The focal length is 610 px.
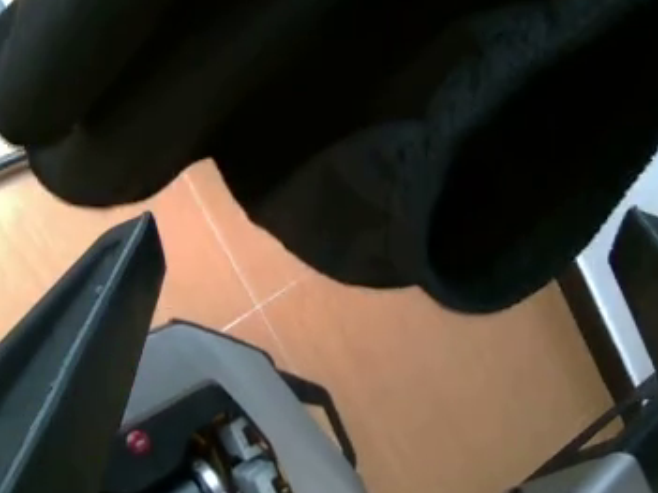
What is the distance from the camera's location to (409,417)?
1330 mm

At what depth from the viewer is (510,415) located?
4.901 feet

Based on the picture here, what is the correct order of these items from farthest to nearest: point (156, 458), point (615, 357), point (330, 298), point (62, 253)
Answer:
point (615, 357)
point (330, 298)
point (62, 253)
point (156, 458)

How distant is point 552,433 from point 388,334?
1.899ft

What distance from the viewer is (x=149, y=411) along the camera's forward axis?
2.638 feet

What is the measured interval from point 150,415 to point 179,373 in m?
0.066

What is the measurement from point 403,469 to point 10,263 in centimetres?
86.5

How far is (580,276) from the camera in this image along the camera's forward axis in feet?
5.203

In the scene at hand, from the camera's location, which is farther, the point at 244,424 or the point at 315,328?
the point at 315,328

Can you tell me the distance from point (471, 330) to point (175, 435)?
851mm

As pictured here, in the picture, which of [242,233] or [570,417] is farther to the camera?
[570,417]

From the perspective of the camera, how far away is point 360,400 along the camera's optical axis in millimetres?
1273

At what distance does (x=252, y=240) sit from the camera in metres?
1.209

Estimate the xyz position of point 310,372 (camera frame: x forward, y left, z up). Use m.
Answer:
(1.227, 0.036, -0.251)

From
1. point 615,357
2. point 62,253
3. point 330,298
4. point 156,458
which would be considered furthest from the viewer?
point 615,357

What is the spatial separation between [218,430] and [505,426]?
2.782ft

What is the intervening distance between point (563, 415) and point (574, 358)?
161 millimetres

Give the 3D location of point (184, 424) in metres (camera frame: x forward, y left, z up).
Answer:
(0.827, 0.193, -0.240)

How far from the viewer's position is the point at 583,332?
5.434 ft

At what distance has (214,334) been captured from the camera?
88.2 cm

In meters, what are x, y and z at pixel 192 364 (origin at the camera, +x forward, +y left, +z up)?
(0.848, 0.187, -0.162)

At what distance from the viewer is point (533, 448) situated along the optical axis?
4.986ft

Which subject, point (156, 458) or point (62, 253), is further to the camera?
point (62, 253)
